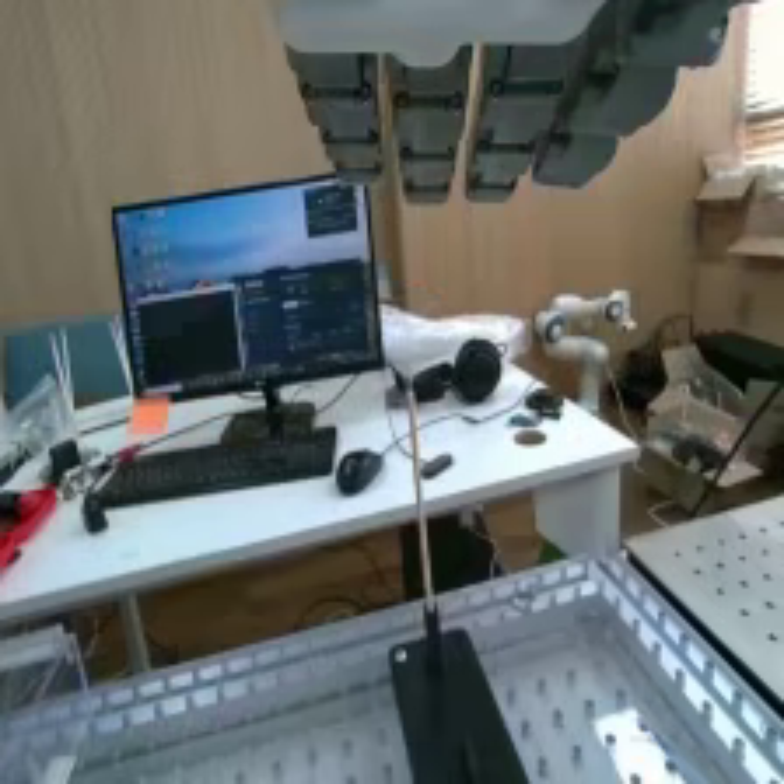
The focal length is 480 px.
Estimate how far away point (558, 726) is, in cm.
33.2
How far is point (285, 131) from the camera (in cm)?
245.4
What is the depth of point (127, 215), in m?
1.003
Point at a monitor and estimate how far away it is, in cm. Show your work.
Location: (264, 288)
Endpoints: (122, 307), (372, 271)
Size in pixels = sqrt((372 - 122)^2 + (307 - 271)^2) = 253 px
Real size: about 53.5 cm
Depth = focal length * real size / size in pixels = 480 * 53.5 / 253 = 101.5 cm
